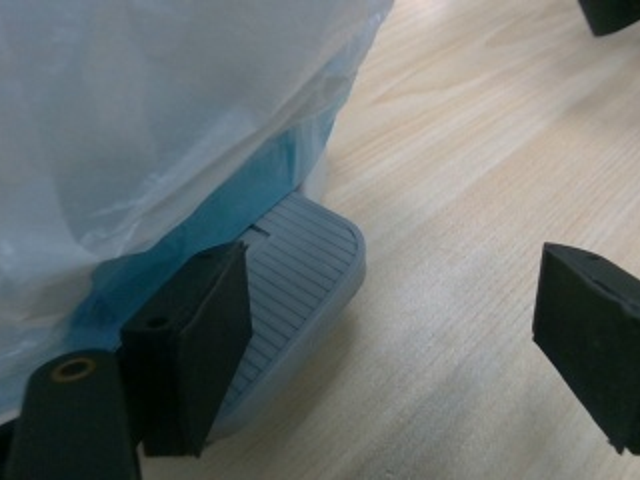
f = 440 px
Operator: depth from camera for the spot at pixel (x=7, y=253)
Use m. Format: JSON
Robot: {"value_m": 0.057}
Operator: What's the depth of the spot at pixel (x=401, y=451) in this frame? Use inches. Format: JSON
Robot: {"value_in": 4.5}
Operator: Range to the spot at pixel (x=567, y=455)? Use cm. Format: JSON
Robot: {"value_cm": 10.8}
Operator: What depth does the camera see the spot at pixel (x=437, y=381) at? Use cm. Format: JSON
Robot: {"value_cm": 12.5}
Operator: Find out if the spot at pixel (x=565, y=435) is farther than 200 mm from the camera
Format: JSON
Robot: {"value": false}
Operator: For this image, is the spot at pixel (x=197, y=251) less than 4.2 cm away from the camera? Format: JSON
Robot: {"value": false}
